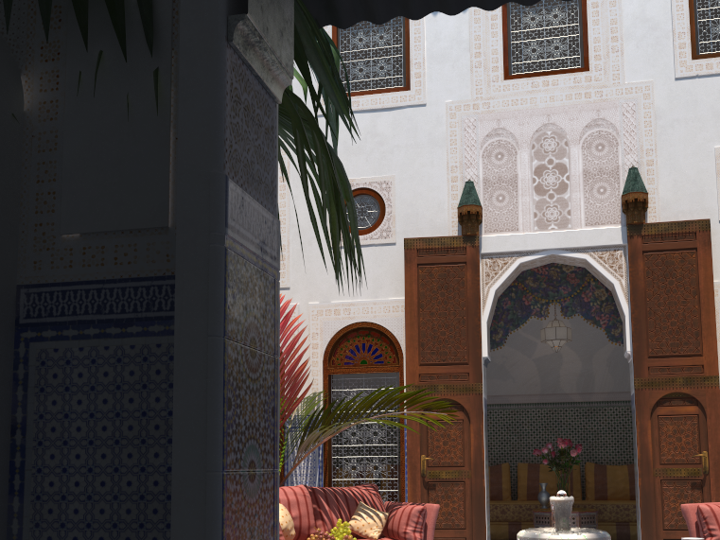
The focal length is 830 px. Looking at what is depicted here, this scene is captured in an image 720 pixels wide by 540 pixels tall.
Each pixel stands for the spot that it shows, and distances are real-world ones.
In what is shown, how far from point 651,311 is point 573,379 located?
8.01 feet

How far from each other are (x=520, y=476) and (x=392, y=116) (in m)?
3.66

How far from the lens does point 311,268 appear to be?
6.68 metres

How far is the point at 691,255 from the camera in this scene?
19.5ft

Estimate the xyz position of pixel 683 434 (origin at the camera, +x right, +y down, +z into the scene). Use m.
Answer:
(2.28, 1.15, 5.68)

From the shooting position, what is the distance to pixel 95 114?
6.26 ft

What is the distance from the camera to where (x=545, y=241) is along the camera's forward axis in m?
6.27

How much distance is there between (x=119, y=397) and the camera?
1.75 m

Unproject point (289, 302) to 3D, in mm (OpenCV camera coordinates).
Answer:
(-510, 237, 6001)

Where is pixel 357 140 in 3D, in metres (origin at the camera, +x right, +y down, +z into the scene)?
(-0.02, -1.03, 6.84)

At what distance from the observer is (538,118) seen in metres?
6.51

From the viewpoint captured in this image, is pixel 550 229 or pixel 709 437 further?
pixel 550 229

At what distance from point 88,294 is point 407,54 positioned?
5.47 m

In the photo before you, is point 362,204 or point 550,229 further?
point 362,204

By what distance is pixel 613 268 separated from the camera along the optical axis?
20.0ft

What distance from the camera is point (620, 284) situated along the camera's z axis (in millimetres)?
6072

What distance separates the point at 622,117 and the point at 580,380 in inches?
115

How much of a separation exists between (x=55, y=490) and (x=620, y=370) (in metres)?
7.19

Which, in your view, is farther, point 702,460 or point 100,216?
point 702,460

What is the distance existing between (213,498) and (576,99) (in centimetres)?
571

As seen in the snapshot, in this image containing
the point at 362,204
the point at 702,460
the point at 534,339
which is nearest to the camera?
the point at 702,460

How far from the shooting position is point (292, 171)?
691cm

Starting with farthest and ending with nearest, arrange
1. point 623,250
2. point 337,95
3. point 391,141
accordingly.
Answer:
point 391,141 > point 623,250 > point 337,95
